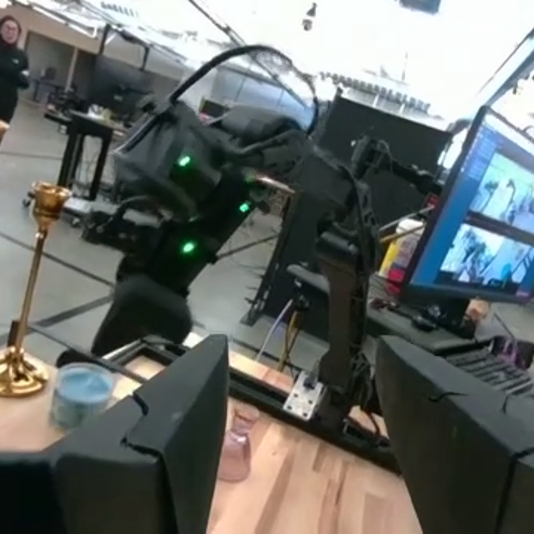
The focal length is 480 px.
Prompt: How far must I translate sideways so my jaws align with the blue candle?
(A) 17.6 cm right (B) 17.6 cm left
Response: (B)

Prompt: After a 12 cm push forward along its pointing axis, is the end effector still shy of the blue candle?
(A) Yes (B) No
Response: (A)

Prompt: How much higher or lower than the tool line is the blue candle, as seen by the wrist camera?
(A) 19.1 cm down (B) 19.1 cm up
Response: (A)

